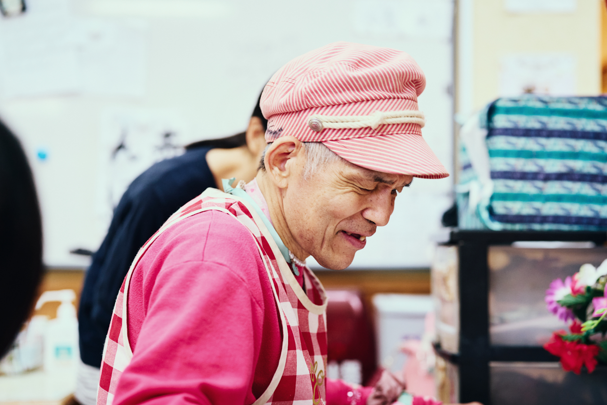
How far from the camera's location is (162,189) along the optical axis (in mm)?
1422

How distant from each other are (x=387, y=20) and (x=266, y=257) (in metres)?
2.04

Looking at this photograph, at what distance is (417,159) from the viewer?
0.82 m

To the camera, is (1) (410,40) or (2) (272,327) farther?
(1) (410,40)

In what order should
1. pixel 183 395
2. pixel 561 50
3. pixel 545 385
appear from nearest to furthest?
pixel 183 395, pixel 545 385, pixel 561 50

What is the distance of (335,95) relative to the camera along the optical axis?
32.5 inches

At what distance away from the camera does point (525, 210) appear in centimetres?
140

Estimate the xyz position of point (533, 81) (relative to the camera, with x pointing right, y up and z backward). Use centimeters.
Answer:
(95, 50, -226)

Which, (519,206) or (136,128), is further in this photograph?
(136,128)

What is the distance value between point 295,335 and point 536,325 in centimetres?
85

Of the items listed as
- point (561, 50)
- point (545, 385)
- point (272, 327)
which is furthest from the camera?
point (561, 50)

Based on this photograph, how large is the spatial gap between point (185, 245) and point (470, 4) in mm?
2045

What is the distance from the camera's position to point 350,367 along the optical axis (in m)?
2.37

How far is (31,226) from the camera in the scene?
0.45 metres

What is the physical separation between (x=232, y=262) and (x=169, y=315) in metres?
0.10

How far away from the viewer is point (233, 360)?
64cm

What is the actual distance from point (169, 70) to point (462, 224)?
5.29 ft

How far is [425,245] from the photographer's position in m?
2.59

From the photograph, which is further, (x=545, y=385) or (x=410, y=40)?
(x=410, y=40)

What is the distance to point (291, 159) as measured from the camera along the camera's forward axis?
2.93 ft

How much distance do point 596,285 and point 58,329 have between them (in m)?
1.95

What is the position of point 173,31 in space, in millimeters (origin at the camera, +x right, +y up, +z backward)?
(-608, 805, -2620)

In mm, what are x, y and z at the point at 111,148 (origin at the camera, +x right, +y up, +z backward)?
(-908, 253, -2626)
